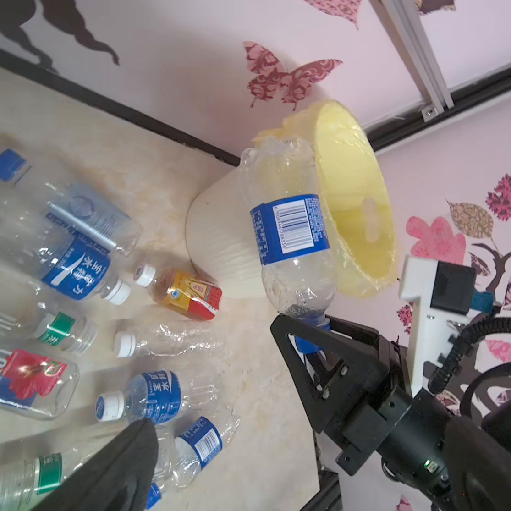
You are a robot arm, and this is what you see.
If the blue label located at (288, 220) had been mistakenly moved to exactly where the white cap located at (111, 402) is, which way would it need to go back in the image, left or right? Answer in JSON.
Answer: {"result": "right"}
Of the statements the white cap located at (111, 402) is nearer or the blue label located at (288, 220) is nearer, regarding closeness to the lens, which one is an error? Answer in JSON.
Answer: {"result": "the white cap is nearer"}
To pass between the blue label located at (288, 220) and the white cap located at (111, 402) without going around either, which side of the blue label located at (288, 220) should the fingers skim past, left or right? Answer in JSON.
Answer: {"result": "left"}
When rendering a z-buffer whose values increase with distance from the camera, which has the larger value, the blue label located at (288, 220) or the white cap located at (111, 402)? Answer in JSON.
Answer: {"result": "the white cap"}
